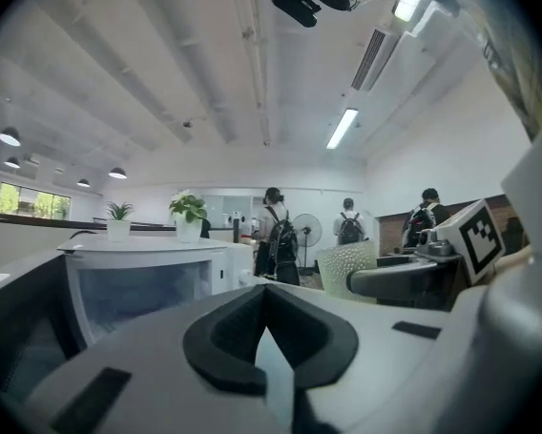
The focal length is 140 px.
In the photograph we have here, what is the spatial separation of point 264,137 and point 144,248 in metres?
3.774

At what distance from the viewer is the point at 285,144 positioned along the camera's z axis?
3783 mm

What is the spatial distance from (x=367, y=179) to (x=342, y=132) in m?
2.057

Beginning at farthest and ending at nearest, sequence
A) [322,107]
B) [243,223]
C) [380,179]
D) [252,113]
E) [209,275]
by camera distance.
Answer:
1. [243,223]
2. [380,179]
3. [252,113]
4. [322,107]
5. [209,275]

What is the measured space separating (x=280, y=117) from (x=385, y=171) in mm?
2796

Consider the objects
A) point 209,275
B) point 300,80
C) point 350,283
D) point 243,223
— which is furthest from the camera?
point 243,223

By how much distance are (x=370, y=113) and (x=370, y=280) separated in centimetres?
348.7

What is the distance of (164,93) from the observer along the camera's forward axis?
6.177 feet

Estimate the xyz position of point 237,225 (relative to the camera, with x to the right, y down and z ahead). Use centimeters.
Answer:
(-91.5, 23.8, 381.9)

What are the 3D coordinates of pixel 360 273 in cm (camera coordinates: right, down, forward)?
(9.0, 5.7, 12.9)

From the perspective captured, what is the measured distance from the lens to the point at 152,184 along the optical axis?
369.5cm

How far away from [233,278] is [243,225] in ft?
13.579

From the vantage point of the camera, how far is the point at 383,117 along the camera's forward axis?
7.082ft

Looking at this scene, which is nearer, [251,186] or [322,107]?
[322,107]

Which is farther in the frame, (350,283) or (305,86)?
(305,86)

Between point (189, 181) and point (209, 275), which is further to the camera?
point (189, 181)

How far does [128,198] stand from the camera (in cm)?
362.6

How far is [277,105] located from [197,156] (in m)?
2.763

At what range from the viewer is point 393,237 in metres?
2.842

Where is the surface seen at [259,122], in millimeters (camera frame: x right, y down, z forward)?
(-244, -2091, 2806)

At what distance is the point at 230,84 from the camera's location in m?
1.960

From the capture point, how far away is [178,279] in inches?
14.84

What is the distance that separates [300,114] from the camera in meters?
2.647
